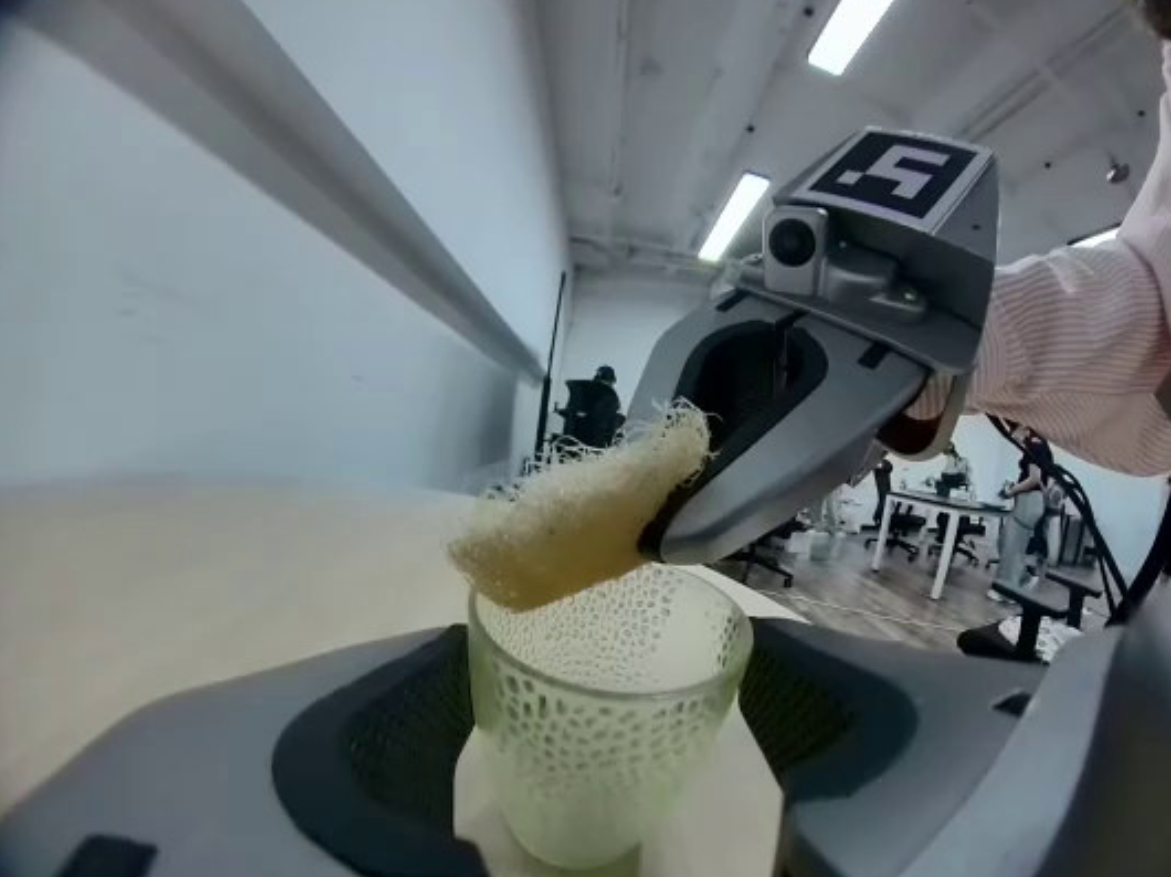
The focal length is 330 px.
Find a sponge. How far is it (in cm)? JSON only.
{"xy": [577, 515], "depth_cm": 7.7}
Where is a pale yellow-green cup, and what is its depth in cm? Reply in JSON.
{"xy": [597, 716], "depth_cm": 5.2}
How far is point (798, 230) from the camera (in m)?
0.09
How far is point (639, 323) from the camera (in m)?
3.78
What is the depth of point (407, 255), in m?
0.91
